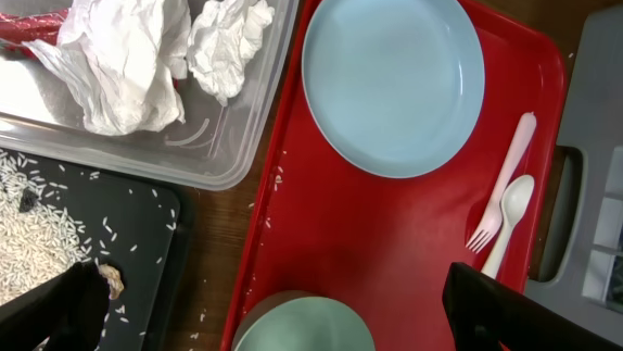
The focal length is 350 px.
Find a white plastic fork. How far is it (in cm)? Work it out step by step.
Position in the image: (491, 221)
Edge pixels: (475, 252), (534, 116)
Span in the image = sqrt((534 - 475)^2 + (252 - 116)^2) = 148 px
Physical span: about 15.5 cm
Distance from the camera = focal length * physical span / span in the image = 350 * 15.5 / 148 = 36.7 cm
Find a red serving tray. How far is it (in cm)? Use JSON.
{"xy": [358, 236], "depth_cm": 32.2}
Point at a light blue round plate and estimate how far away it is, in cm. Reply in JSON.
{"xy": [395, 77], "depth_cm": 32.8}
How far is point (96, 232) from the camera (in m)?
0.26
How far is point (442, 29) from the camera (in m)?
0.34
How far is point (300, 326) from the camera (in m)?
0.26
